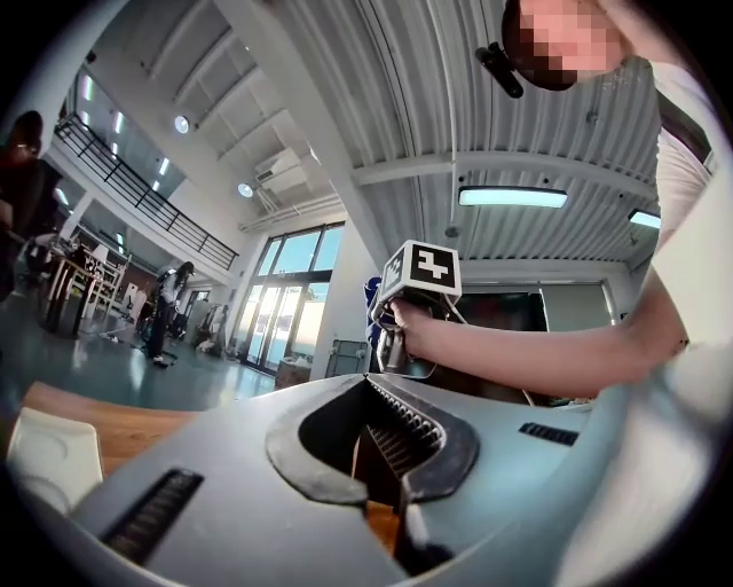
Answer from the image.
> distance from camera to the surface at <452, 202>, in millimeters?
approximately 1627mm
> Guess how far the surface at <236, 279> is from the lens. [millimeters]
approximately 5352mm
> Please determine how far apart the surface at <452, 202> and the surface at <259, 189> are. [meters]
approximately 6.009m
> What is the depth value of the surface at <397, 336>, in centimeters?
approximately 23.5cm
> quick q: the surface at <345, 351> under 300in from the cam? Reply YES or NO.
YES
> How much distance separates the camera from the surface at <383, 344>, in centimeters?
approximately 24.5cm
